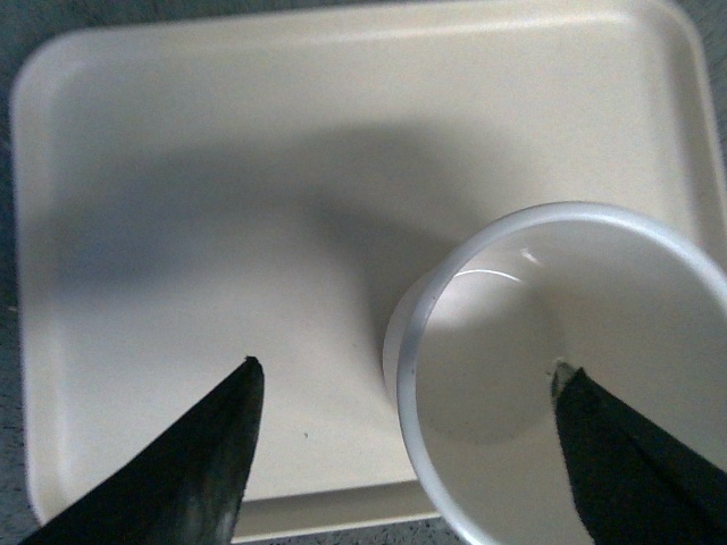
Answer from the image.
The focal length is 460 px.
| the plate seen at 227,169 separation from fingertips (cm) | 12.9 |
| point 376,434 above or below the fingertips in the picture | below |
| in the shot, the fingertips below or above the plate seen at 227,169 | below |
